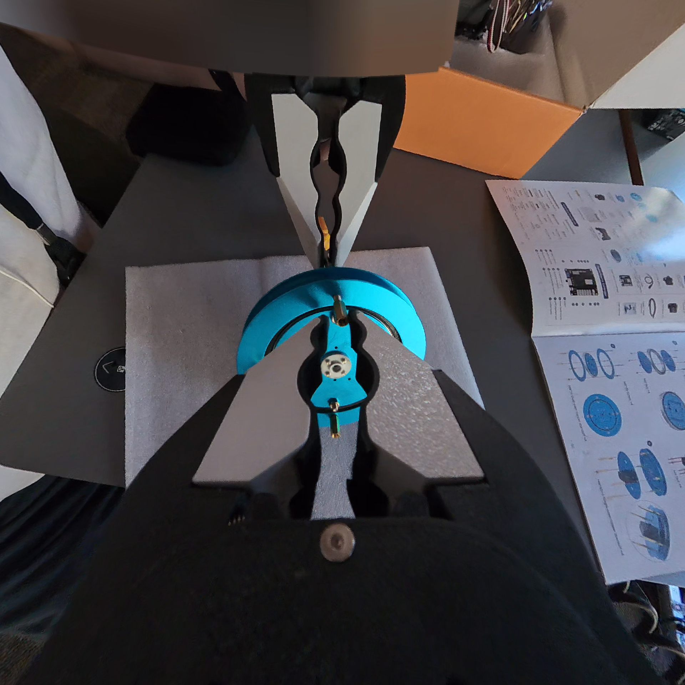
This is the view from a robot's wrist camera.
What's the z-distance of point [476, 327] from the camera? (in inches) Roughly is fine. 11
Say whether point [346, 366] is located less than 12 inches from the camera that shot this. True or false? true
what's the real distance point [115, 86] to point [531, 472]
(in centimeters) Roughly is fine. 184
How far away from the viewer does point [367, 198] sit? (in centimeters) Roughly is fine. 18
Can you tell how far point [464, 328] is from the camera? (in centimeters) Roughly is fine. 28
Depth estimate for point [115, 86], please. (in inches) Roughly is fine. 47
